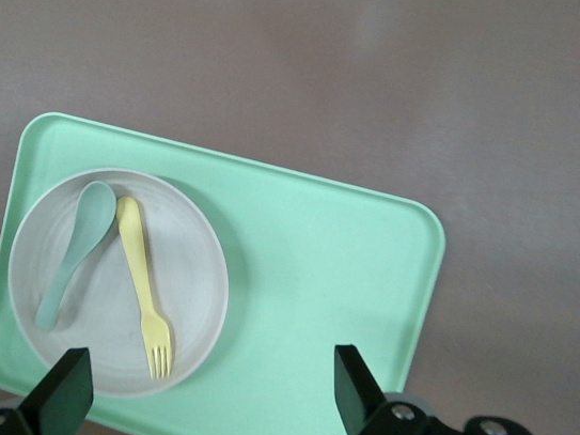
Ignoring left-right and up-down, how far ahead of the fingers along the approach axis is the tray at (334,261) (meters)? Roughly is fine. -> 0.19 m
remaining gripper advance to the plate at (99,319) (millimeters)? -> 211 mm
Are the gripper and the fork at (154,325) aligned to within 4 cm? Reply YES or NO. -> NO
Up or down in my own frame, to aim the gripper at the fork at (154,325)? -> down
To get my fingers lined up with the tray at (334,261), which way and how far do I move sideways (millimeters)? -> right: 92 mm
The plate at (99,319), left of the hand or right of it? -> left
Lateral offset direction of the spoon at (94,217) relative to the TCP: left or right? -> left
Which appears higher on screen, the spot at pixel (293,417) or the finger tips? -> the finger tips
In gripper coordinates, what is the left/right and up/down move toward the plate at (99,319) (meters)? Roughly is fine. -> left: 0.12 m, down: 0.07 m
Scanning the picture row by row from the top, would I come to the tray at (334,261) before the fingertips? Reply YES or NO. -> YES
